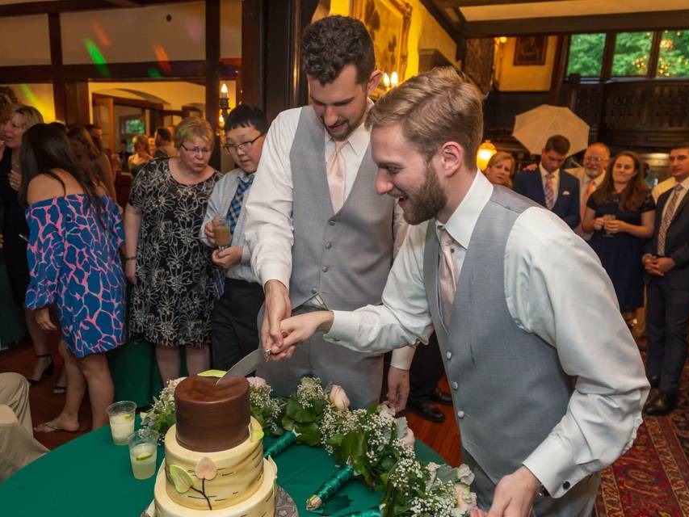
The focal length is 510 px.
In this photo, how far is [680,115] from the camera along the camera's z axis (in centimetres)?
1094

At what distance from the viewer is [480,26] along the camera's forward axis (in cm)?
691

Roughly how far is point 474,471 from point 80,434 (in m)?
2.51

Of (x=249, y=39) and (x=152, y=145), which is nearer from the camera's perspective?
(x=249, y=39)

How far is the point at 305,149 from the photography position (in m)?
1.78

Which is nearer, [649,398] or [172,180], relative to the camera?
[172,180]

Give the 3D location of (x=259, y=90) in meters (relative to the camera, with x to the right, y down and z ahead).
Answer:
(-0.57, -1.13, 3.41)

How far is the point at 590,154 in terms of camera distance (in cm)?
545

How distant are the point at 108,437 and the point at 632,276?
14.3ft

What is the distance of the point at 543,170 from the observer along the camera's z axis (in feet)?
16.5

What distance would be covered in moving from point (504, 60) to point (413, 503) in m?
13.0

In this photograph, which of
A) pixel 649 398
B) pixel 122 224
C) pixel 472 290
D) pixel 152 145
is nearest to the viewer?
pixel 472 290

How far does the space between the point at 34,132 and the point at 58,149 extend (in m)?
0.14

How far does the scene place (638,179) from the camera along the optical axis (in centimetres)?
438

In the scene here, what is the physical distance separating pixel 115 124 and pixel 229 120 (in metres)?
11.6

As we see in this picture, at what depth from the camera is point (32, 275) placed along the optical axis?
2.53 meters

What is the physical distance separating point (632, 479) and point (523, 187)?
116 inches

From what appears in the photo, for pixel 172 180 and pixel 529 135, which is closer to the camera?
pixel 172 180

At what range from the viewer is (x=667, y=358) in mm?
3748

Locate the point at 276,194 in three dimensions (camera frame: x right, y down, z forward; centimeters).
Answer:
(-24, -23, 181)

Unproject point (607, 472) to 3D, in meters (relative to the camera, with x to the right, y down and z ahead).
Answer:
(1.56, 1.26, 2.99)

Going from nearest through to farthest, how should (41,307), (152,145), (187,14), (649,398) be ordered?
(41,307)
(649,398)
(187,14)
(152,145)

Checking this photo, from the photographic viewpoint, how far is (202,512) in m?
1.00
